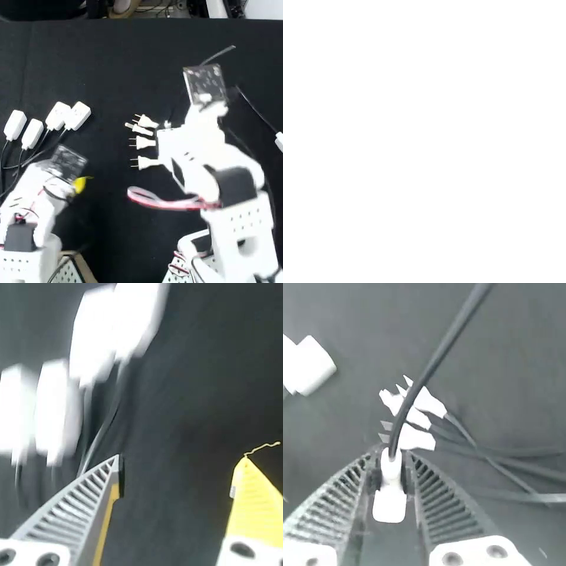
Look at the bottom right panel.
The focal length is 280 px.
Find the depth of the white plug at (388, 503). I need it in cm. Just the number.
13.2
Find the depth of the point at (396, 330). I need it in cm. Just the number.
29.8
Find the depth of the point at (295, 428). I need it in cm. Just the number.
28.0
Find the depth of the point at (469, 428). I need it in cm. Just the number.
27.4
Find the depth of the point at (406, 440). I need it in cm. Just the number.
27.3
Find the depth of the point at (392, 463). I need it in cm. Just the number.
12.4
